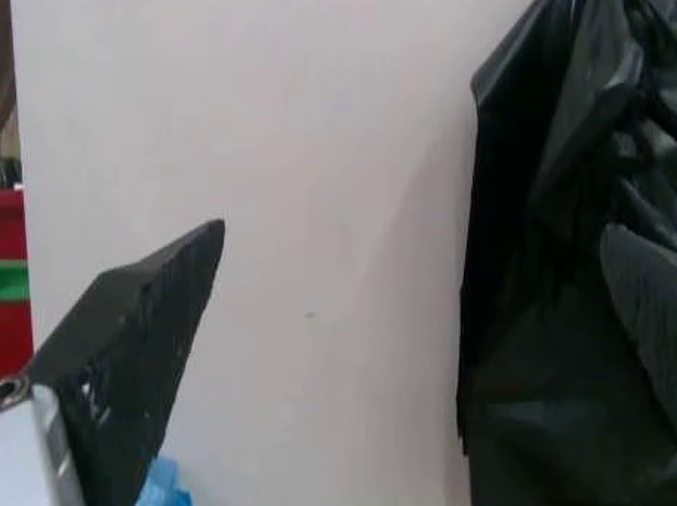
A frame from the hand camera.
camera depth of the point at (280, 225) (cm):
49.2
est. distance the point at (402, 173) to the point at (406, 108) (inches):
2.0
